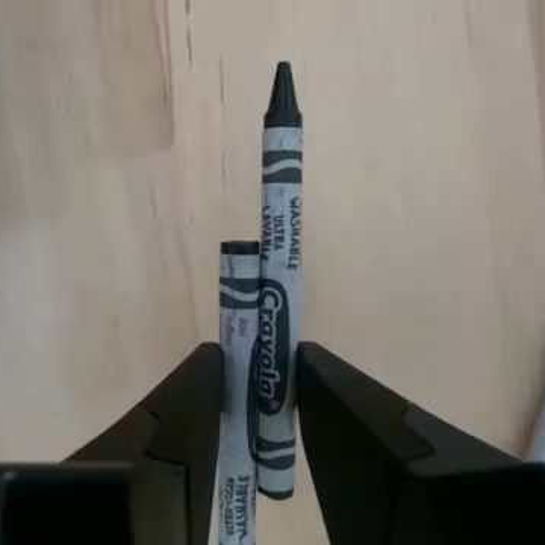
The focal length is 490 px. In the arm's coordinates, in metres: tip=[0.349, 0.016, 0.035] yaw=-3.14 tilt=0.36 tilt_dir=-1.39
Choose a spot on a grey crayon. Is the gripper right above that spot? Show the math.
Grey crayon: at (274, 288)
Spot straight below the gripper: (265, 359)
Gap right in the image ≈ 0.001 m
Gap up in the image ≈ 0.016 m
Image right, in the arm's axes = (cos(yaw), sin(yaw)) = (cos(-3.14), sin(-3.14)) = (-1.000, -0.002)
Image up, in the arm's axes = (-sin(yaw), cos(yaw)) = (0.002, -1.000)
Move = gap right × image right + gap up × image up = 0.001 × (-1.000, -0.002) + 0.016 × (0.002, -1.000) = (-0.001, -0.016) m
Goal = tip + move = (0.349, 0.016) + (-0.001, -0.016) = (0.348, 0.000) m
Distance to move = √((-0.001)² + (-0.016)²) = 0.016 m
Lined up (within 0.02 m)? 0.016 < 0.02, so yes
